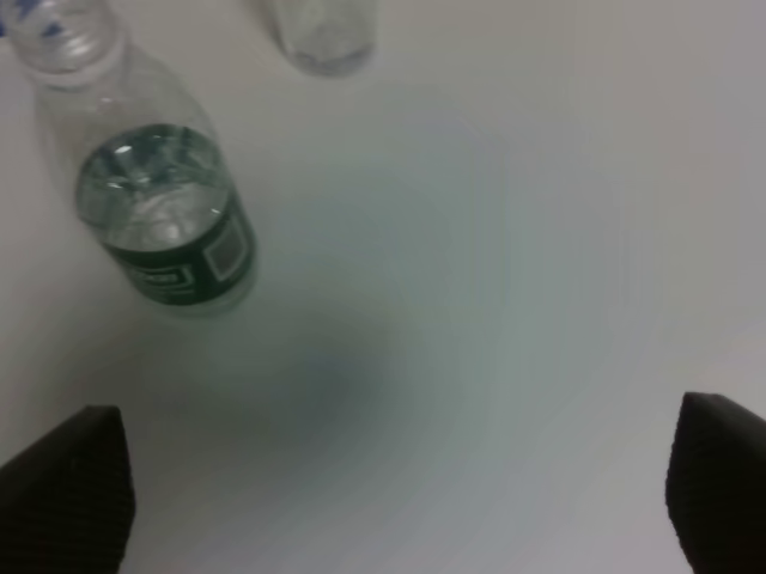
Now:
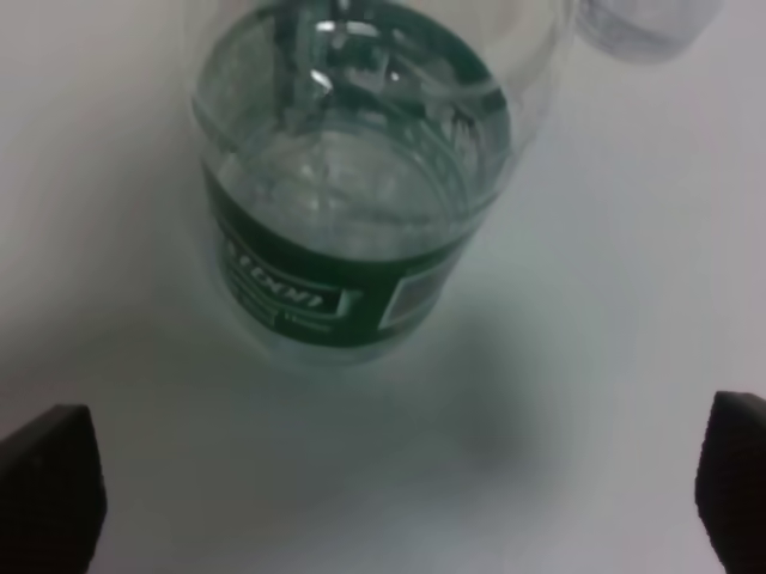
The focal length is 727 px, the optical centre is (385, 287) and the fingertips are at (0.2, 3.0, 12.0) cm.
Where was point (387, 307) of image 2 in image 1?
[211, 267]
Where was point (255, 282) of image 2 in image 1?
[145, 281]
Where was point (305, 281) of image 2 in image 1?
[161, 269]
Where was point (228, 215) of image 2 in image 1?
[121, 257]
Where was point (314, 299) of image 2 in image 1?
[172, 277]
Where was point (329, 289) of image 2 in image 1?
[174, 269]
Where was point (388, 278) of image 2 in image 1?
[197, 251]
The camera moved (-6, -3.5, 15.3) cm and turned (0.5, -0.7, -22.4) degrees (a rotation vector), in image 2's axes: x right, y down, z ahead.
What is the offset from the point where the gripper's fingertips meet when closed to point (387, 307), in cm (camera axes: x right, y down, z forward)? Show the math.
In image 1: (211, 267)
Lens distortion: small
Without the rotation = (211, 267) rotated by (-0.5, 0.7, 22.4) degrees = (240, 210)
Parallax in x = 240 - 387 = -147 px
Pixels from centre = 240 - 385 = -145 px
Depth = (focal length · move right - pixels from centre · move ahead) / parallax = (727 · (-6) - (-145) · 15.3) / (-147) = (-4362 - (-2218.5)) / (-147) = -2143.5 / (-147) = 14.6 cm
Right of the camera = (x - centre x) · depth / focal length = (387 - 385) · 14.6 / 727 = 0.0 cm
Down from the camera = (y - centre y) · depth / focal length = (307 - 287) · 14.6 / 727 = 0.4 cm
Offset = (right, down, depth) - fingertips = (0.0, 0.4, 14.6) - (0.2, 3.0, 12.0) = (-0.2, -2.6, 2.6) cm
Between the fingers? no
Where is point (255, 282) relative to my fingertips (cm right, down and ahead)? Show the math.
In image 1: (145, 281)
Lens distortion: small
Without the rotation = (145, 281) rotated by (-0.5, 0.7, 22.4) degrees = (174, 198)
Parallax in y = 198 - 282 = -84 px
Pixels from centre = 198 - 287 = -89 px
Depth = (focal length · move down - pixels from centre · move ahead) / parallax = (727 · (-3.5) - (-89) · 15.3) / (-84) = (-2544.5 - (-1361.7)) / (-84) = -1182.8 / (-84) = 14.1 cm
Right of the camera = (x - centre x) · depth / focal length = (255 - 385) · 14.1 / 727 = -2.5 cm
Down from the camera = (y - centre y) · depth / focal length = (282 - 287) · 14.1 / 727 = -0.1 cm
Offset = (right, down, depth) - fingertips = (-2.5, -0.1, 14.1) - (0.2, 3.0, 12.0) = (-2.7, -3.1, 2.1) cm
Between the fingers? no
